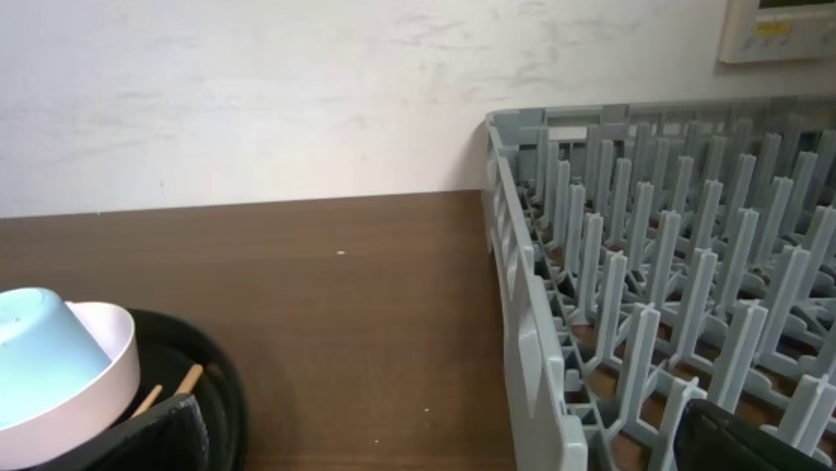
How far off are the gripper fingertips from the cup at (32, 357)?
0.304 m

